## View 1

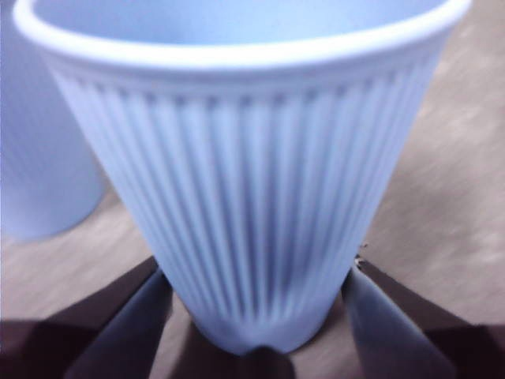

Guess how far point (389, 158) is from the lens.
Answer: 2.5 in
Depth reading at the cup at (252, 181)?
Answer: 2.3 in
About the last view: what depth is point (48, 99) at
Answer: 5.7 in
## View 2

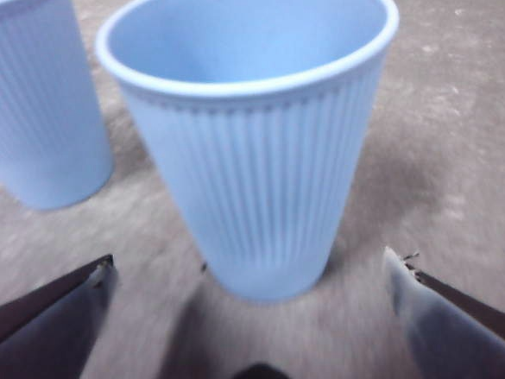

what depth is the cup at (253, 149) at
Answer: 3.6 in
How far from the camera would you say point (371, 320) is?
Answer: 6.0 in
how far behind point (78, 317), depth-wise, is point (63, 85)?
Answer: 2.8 in
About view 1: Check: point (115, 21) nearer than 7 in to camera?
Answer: yes
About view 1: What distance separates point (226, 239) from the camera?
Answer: 2.8 in
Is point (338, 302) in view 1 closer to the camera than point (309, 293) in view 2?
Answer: yes
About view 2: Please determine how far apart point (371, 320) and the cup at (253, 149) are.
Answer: 3.8 in
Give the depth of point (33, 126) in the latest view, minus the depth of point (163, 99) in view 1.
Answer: 5.0 in
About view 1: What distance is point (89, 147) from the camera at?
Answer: 7.2 in
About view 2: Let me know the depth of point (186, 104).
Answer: 3.3 in
